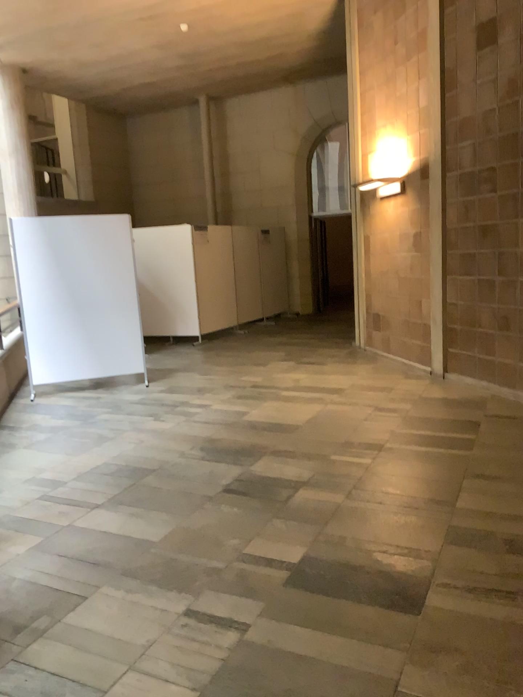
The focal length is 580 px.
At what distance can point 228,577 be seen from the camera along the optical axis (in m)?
2.63

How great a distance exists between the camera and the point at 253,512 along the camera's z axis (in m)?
3.27

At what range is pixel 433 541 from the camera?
2.83m

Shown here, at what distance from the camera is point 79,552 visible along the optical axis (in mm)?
2920

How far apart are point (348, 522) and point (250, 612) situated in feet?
2.91

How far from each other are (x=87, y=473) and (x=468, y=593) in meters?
2.58

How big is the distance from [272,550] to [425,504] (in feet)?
3.14

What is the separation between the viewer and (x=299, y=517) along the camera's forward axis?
317 cm

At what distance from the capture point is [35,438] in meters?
4.74

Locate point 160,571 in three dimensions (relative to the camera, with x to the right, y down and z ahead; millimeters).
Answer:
(-475, 1052, 2701)

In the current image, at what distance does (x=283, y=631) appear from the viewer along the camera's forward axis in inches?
88.0

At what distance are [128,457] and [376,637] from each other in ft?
8.21

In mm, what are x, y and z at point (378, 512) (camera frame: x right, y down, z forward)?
(638, 909, 3182)

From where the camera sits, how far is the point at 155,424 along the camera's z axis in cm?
495

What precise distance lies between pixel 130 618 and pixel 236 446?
206 centimetres

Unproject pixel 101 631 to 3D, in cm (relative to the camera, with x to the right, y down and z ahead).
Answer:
(-64, 113, 229)

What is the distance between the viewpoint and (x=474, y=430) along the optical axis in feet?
14.3
